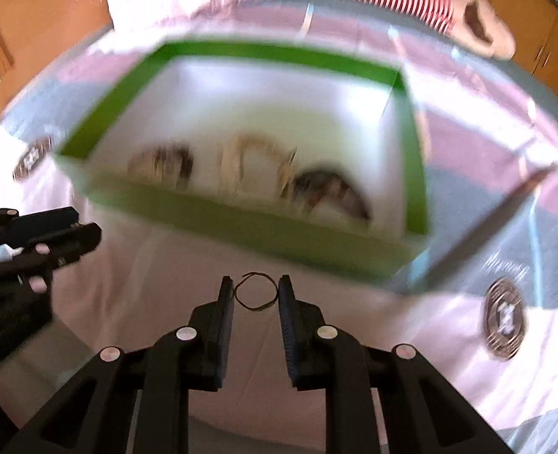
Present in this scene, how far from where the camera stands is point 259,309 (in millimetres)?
175

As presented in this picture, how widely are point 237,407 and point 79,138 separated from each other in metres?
0.247

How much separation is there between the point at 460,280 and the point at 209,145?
0.261m

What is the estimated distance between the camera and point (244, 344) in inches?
6.44

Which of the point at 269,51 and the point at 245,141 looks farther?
the point at 269,51

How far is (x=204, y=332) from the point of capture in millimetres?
80

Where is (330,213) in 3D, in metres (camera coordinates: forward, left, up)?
(0.210, -0.042, 0.011)

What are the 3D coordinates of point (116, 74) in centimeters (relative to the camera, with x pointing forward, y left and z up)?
(32.1, 27.1, 26.0)

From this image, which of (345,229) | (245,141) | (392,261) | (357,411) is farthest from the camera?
(245,141)

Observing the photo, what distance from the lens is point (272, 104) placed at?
27.3cm

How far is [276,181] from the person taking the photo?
204 millimetres

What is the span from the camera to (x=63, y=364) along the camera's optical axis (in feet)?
0.448

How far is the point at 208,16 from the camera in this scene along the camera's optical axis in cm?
44.2

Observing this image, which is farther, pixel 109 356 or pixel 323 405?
pixel 323 405

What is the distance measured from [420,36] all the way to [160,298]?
75.7 centimetres

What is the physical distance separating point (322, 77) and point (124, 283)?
282 mm

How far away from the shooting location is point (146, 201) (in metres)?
0.165
